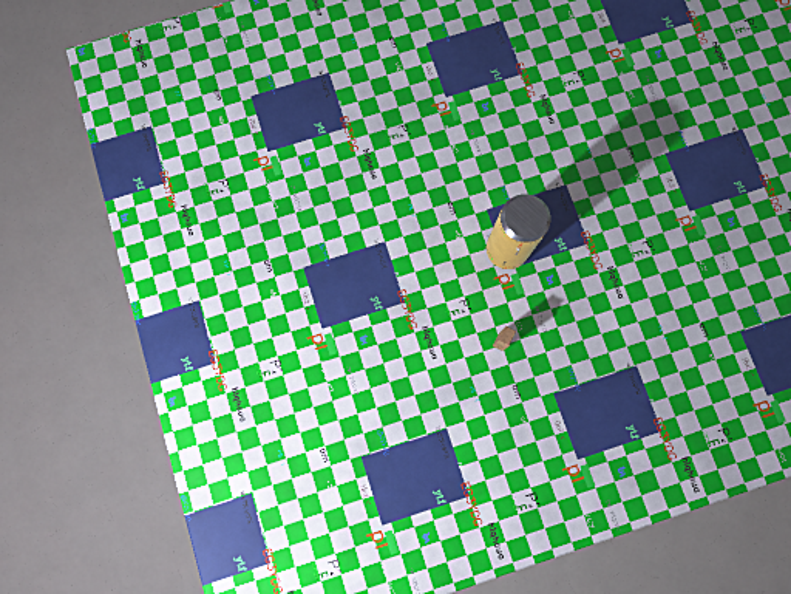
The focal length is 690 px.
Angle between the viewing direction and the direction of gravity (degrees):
11°
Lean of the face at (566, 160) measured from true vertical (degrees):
90°
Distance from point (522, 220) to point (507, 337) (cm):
14.0 cm
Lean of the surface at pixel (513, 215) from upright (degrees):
88°
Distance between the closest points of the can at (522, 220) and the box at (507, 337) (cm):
7.8 cm
